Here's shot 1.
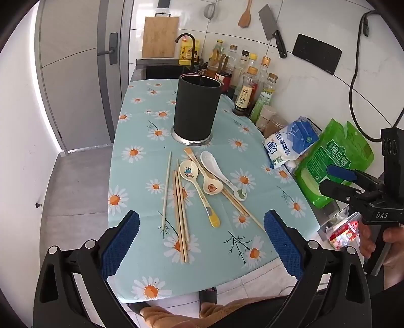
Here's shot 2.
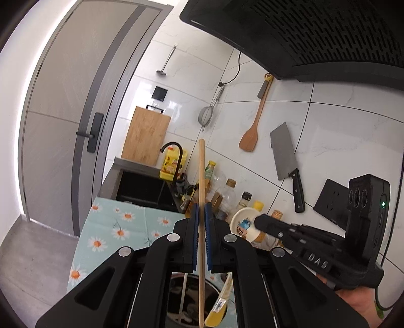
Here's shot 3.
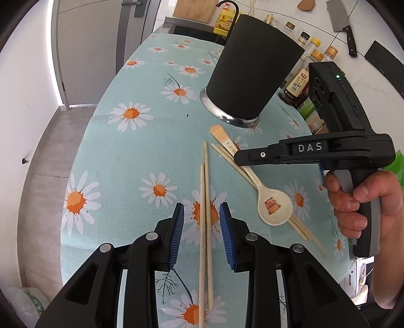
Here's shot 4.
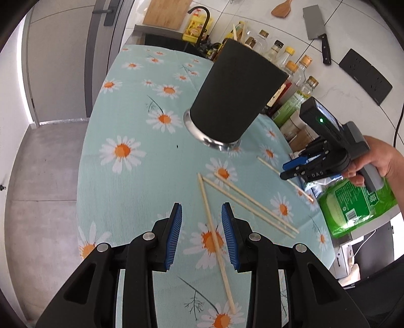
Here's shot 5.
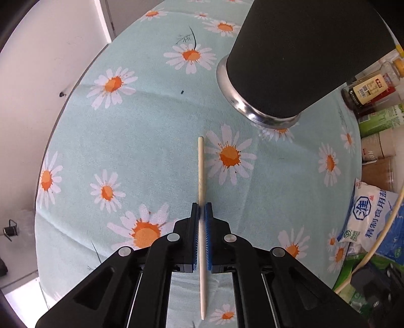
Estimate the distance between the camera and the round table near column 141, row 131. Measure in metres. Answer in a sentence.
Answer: Along the camera's viewing axis, the round table near column 141, row 131 is 0.131 m out.
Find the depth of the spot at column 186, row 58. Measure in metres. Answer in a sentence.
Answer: From the lens, the spot at column 186, row 58 is about 0.150 m away.
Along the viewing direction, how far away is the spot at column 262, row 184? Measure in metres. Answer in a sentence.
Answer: In camera coordinates, the spot at column 262, row 184 has a depth of 0.142 m.
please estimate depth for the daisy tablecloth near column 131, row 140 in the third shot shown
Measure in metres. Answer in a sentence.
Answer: The scene depth at the daisy tablecloth near column 131, row 140 in the third shot shown is 0.167 m.
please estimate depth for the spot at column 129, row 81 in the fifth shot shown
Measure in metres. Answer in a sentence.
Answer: The picture puts the spot at column 129, row 81 in the fifth shot shown at a depth of 0.136 m.
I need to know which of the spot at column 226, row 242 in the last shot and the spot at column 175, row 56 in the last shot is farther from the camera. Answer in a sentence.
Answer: Seen from the camera, of the spot at column 226, row 242 in the last shot and the spot at column 175, row 56 in the last shot the further one is the spot at column 175, row 56 in the last shot.
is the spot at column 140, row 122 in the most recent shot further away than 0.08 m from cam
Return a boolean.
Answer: True
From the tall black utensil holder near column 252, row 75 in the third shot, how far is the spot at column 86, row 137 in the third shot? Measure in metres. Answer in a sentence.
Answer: The straight-line distance between the tall black utensil holder near column 252, row 75 in the third shot and the spot at column 86, row 137 in the third shot is 0.224 m.
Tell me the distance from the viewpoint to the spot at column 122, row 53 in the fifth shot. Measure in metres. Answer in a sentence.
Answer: In camera coordinates, the spot at column 122, row 53 in the fifth shot has a depth of 0.139 m.
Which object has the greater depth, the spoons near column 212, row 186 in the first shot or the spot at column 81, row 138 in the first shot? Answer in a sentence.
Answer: Given the spoons near column 212, row 186 in the first shot and the spot at column 81, row 138 in the first shot, the farther one from the lens is the spot at column 81, row 138 in the first shot.
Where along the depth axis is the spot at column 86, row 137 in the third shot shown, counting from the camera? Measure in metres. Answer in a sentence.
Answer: The spot at column 86, row 137 in the third shot shown appears at a camera distance of 0.149 m.
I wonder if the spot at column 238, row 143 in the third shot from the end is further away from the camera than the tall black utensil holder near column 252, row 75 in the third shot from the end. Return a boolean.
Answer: True
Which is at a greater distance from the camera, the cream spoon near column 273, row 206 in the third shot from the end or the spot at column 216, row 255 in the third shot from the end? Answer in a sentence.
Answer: Seen from the camera, of the cream spoon near column 273, row 206 in the third shot from the end and the spot at column 216, row 255 in the third shot from the end the further one is the cream spoon near column 273, row 206 in the third shot from the end.
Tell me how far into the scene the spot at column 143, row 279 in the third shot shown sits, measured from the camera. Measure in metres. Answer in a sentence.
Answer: The picture puts the spot at column 143, row 279 in the third shot shown at a depth of 0.049 m.
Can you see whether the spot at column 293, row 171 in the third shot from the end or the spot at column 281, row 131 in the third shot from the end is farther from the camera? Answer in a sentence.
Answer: Of the spot at column 293, row 171 in the third shot from the end and the spot at column 281, row 131 in the third shot from the end, the more distant from the viewpoint is the spot at column 281, row 131 in the third shot from the end.
